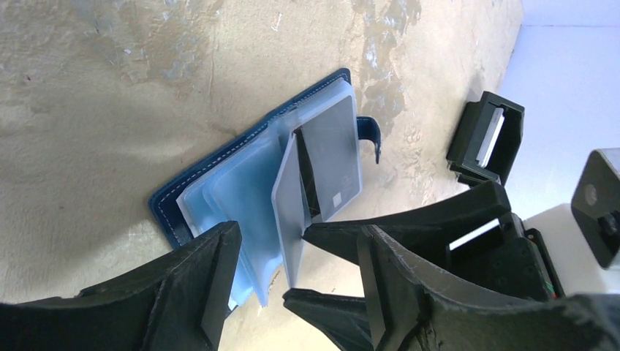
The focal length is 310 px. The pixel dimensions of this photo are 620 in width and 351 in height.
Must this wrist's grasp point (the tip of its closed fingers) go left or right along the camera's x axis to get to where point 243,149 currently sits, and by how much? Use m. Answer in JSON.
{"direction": "left", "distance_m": 0.030}

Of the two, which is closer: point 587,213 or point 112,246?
point 112,246

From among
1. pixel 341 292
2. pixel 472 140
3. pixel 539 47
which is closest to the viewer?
pixel 341 292

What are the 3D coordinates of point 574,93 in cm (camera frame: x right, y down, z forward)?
(54.0, -17.6, 64.7)

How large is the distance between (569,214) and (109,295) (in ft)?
0.688

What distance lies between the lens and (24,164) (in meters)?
0.103

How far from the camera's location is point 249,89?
165mm

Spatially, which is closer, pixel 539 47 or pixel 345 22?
pixel 345 22

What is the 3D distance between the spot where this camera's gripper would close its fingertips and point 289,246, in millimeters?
50

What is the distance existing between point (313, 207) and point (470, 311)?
17.2 centimetres

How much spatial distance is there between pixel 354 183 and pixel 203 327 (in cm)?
16.8

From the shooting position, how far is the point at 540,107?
0.680m

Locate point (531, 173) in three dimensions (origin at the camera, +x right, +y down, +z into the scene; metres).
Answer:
(0.478, -0.010, 0.688)

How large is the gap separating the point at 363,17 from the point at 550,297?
0.201 m

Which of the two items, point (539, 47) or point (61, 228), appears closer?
point (61, 228)

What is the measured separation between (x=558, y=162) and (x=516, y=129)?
221 millimetres

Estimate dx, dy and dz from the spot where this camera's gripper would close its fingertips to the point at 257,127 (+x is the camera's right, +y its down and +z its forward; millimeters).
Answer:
(-24, -53, 28)

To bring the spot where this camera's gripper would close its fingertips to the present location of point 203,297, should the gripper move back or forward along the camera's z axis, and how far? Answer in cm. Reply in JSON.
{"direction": "back", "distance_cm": 4.8}

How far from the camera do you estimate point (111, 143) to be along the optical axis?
122 mm

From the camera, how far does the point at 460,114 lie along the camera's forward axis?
0.500 m

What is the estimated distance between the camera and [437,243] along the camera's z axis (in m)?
0.194

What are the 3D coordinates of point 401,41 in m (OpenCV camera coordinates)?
(0.077, -0.121, 0.277)

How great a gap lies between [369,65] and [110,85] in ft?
0.614

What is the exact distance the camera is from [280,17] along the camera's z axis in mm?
167

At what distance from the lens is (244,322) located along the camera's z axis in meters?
0.222

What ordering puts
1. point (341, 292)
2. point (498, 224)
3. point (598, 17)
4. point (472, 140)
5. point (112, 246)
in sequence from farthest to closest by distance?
point (598, 17) → point (472, 140) → point (341, 292) → point (498, 224) → point (112, 246)

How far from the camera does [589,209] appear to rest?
0.502ft
